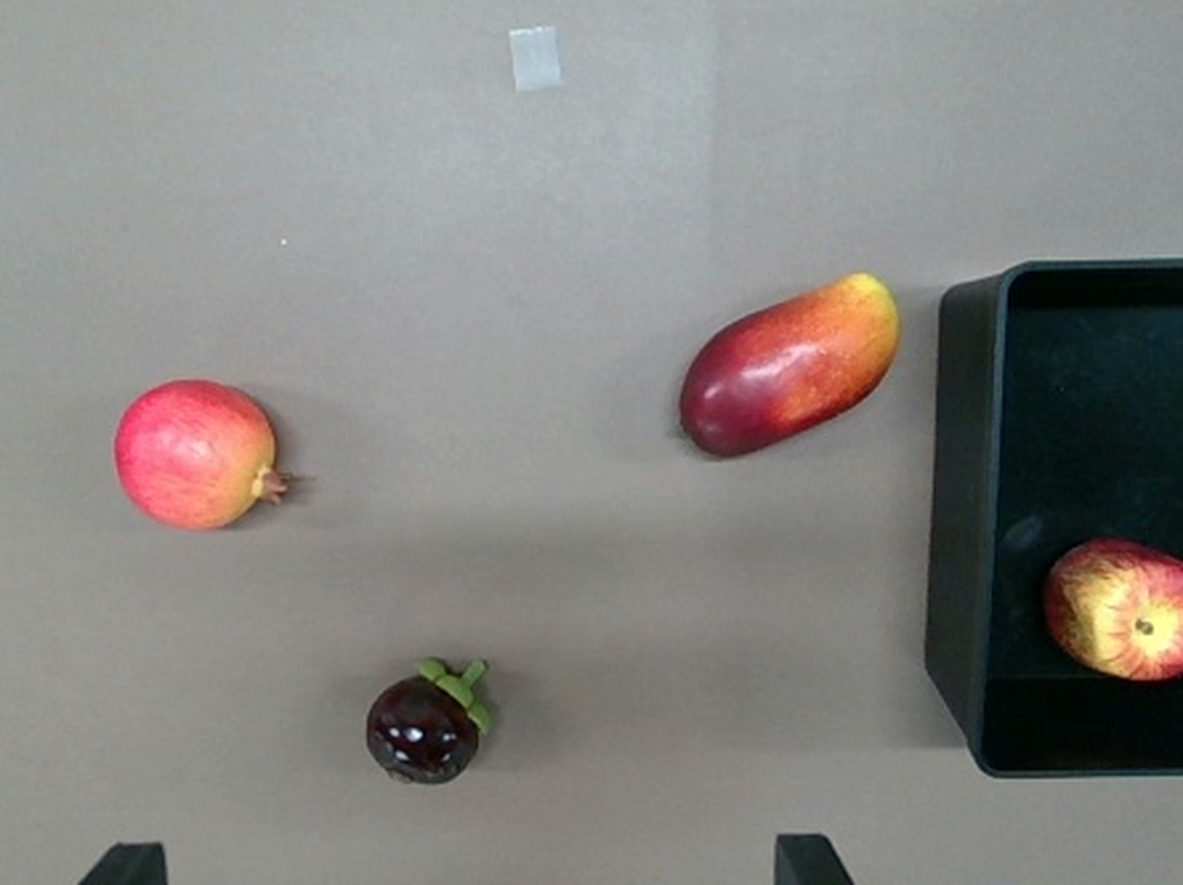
Judging from the image, how far is the small dark fruit at (x=424, y=729) from the red-and-yellow oval fruit at (x=796, y=362)? Answer in inches. Return JSON.
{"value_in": 10.4}
How wide is the small dark fruit at (x=424, y=729), so I know how far to open the claw? Answer in inches. Return JSON.
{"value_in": 2.5}
depth from camera for the apple at (x=1128, y=609)
Answer in inches. Return JSON.
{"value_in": 19.9}
The small dark fruit at (x=424, y=729) — depth? Answer in inches. Return JSON.
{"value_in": 21.1}
